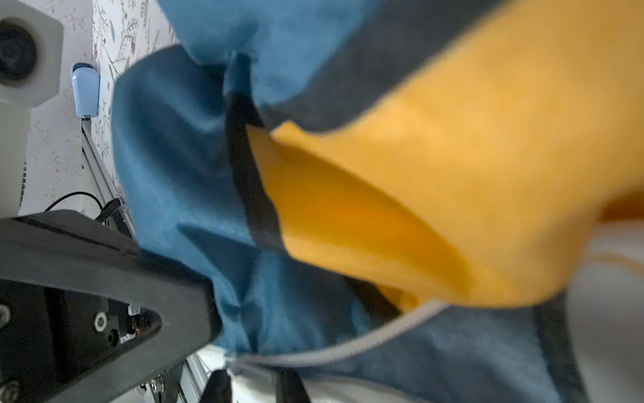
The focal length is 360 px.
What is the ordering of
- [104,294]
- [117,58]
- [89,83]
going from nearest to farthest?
1. [104,294]
2. [117,58]
3. [89,83]

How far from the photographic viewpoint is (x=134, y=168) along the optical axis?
0.082 metres

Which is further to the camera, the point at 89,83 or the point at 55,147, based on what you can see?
the point at 55,147

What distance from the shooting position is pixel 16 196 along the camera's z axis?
0.116 metres

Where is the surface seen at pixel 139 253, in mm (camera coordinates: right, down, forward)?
(-51, 13, 94)

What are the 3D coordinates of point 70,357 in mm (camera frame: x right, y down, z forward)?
(-78, 45, 100)

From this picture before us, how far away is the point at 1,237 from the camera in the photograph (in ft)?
0.266

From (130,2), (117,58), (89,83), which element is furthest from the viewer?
(89,83)

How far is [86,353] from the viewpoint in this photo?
0.346 ft

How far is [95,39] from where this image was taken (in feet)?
1.311

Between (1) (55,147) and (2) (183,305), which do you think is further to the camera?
(1) (55,147)

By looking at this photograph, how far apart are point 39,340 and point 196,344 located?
48mm

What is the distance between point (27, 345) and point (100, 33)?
1.348 feet

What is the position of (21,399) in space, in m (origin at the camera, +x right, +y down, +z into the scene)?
(-0.078, 0.048, 0.082)

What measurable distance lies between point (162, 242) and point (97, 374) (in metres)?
0.035

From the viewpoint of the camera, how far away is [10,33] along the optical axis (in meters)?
0.094

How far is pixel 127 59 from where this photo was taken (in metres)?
0.307

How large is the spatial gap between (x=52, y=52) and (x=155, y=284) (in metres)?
0.088

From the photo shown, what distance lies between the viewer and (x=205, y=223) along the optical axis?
7.9 centimetres

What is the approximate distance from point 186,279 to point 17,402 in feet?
0.172

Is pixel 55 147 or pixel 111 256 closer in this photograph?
pixel 111 256

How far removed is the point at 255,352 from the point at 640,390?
7.8 centimetres

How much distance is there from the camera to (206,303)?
8.9cm
